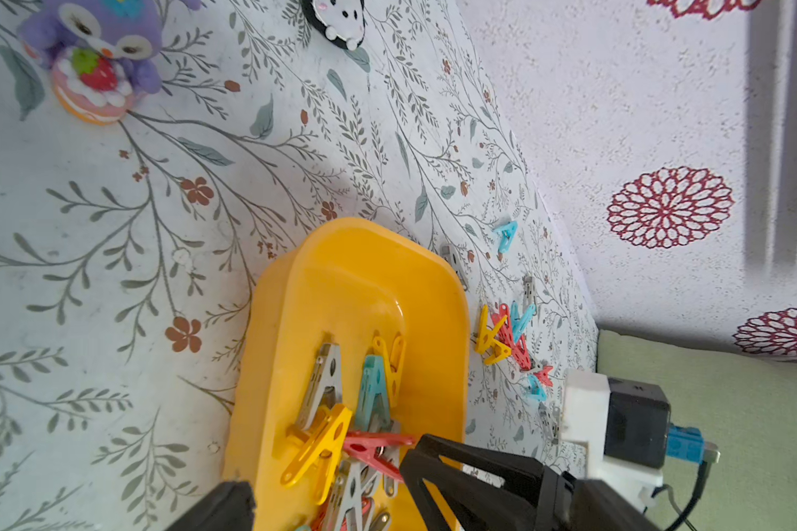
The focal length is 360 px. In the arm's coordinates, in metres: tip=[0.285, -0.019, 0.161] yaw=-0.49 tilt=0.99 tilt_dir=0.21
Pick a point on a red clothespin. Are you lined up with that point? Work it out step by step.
Red clothespin: pixel (377, 445)
Spot straight below the gripper: (249, 433)
Error right in the image ≈ 0.107 m
Error up in the image ≈ -0.033 m
Image right, in the arm's axes = (cos(yaw), sin(yaw)) = (cos(-0.49), sin(-0.49)) = (0.882, -0.471)
Image up, in the arm's axes = (-sin(yaw), cos(yaw)) = (0.471, 0.882)
Move = error right · image right + error up · image up = 0.107 · (0.882, -0.471) + (-0.033) · (0.471, 0.882) = (0.079, -0.080) m
Target = tip + move = (0.285, -0.019) + (0.079, -0.080) = (0.364, -0.099) m
Distance to move = √(0.079² + (-0.080)²) = 0.112 m
Lined up (within 0.02 m)? 0.112 ≥ 0.02, so no
